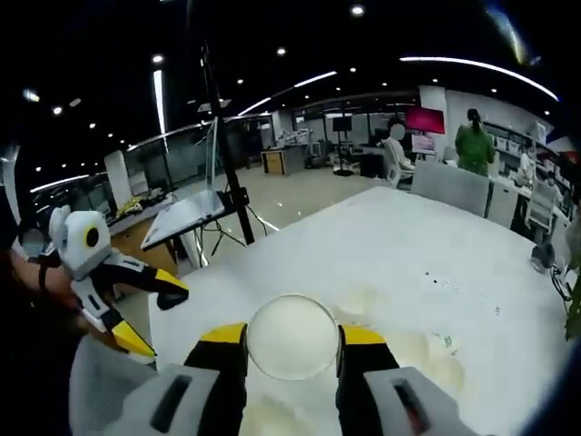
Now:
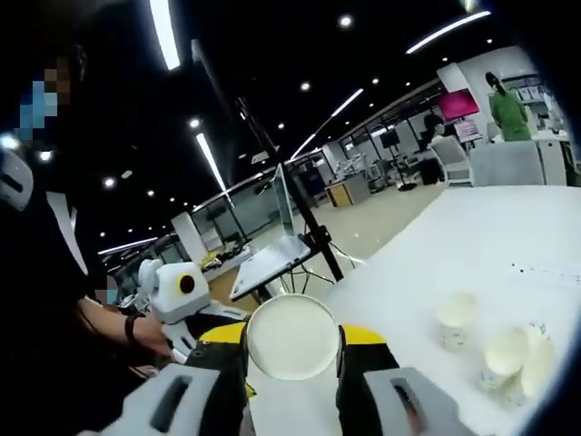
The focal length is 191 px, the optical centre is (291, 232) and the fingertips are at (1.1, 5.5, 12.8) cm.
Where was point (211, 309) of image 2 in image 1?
[111, 259]
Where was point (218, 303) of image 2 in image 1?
[118, 253]
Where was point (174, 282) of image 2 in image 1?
[82, 234]
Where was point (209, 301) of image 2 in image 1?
[110, 251]
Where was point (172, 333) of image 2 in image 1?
[80, 291]
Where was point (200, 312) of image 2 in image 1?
[102, 264]
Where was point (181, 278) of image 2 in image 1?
[88, 231]
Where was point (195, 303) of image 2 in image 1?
[98, 256]
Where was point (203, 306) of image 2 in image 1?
[105, 257]
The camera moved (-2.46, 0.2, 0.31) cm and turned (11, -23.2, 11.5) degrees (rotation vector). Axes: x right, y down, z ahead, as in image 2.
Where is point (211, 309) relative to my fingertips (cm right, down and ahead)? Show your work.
Match in image 1: (111, 259)
Lens distortion: too large to triangulate
Depth by eye ≈ 22.8 cm
Right of the camera ≈ -10.9 cm
Down from the camera ≈ 10.4 cm
From the fingertips = (right, down, depth) - fingertips = (-10.9, 10.4, 22.8) - (1.1, 5.5, 12.8) = (-12.0, 4.9, 10.0) cm
Between the fingers? no
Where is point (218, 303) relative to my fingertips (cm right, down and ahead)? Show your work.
Match in image 1: (118, 253)
Lens distortion: too large to triangulate
Depth by eye ≈ 24.3 cm
Right of the camera ≈ -10.4 cm
Down from the camera ≈ 10.1 cm
From the fingertips = (right, down, depth) - fingertips = (-10.4, 10.1, 24.3) - (1.1, 5.5, 12.8) = (-11.5, 4.6, 11.5) cm
Between the fingers? no
